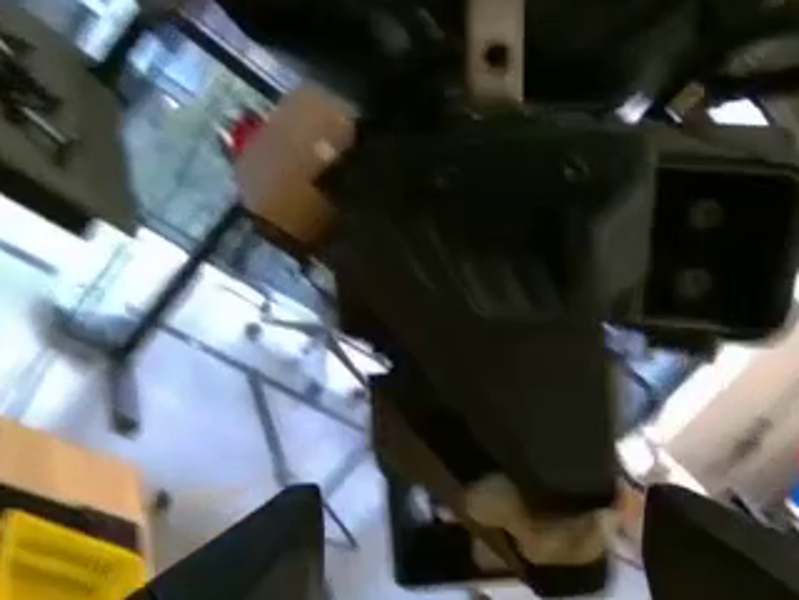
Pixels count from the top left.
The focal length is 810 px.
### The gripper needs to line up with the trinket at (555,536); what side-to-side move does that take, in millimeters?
11 millimeters right

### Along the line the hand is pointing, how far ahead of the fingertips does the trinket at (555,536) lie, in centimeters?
1.4 centimeters

